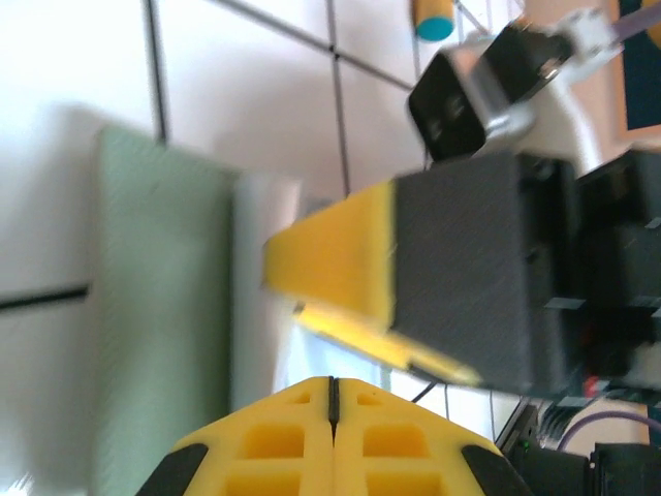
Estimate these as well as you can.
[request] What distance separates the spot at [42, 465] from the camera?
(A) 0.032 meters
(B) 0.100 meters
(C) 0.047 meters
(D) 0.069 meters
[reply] B
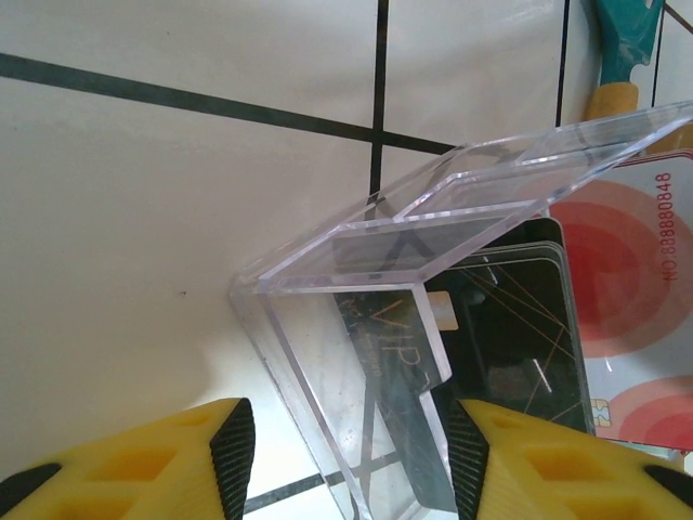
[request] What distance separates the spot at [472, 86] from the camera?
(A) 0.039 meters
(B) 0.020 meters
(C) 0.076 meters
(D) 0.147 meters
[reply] D
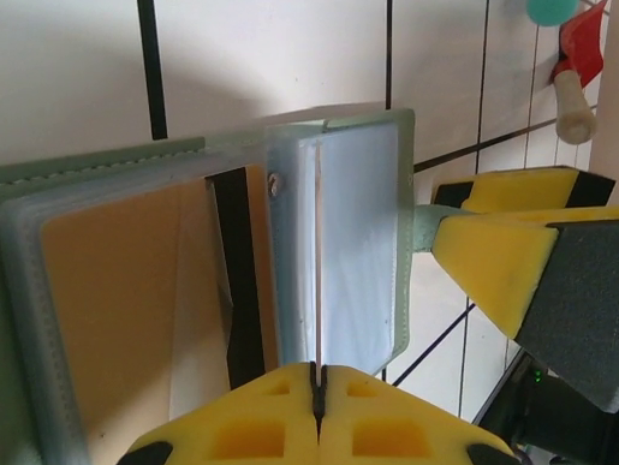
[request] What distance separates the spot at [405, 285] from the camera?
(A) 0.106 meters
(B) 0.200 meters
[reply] B
